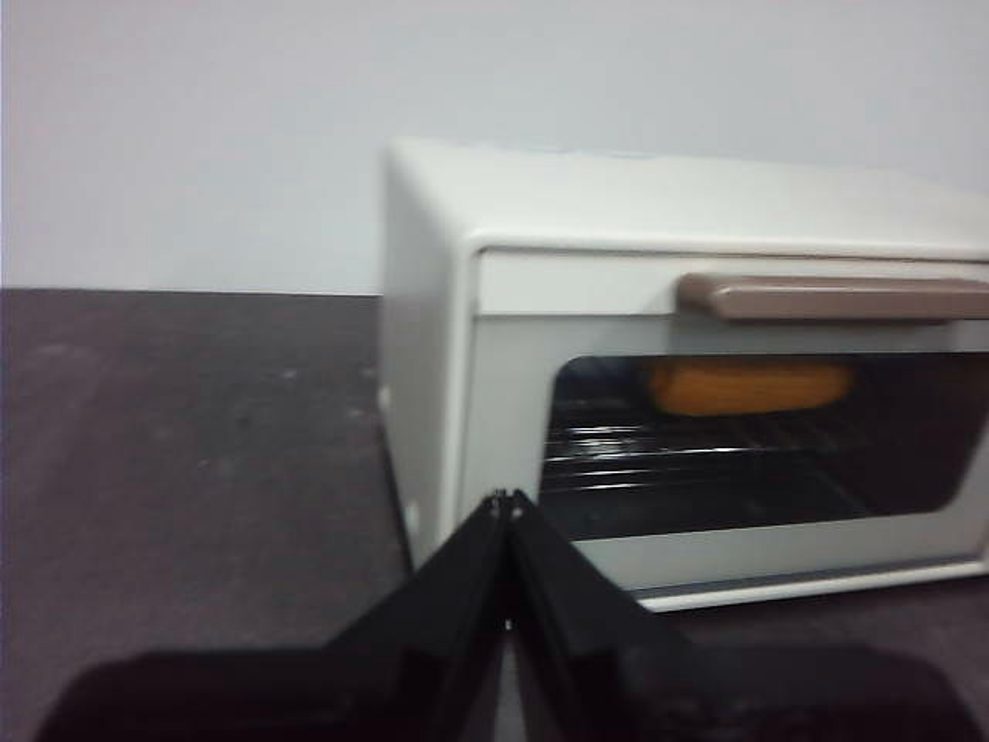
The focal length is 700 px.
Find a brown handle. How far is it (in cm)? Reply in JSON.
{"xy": [833, 296], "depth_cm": 24.1}
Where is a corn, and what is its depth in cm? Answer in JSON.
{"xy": [750, 385], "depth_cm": 37.4}
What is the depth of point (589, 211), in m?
0.270
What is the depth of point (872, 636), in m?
0.369
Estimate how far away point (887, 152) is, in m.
0.808
